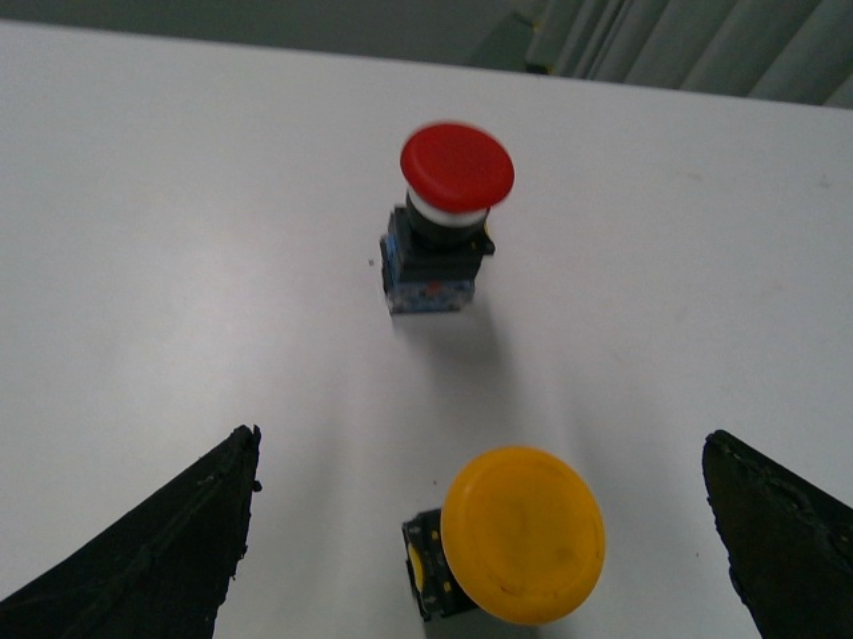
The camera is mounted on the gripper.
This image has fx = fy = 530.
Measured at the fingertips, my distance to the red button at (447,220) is 9.3 centimetres.
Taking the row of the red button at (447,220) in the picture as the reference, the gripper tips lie below it.
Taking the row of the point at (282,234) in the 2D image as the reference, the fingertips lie below it.
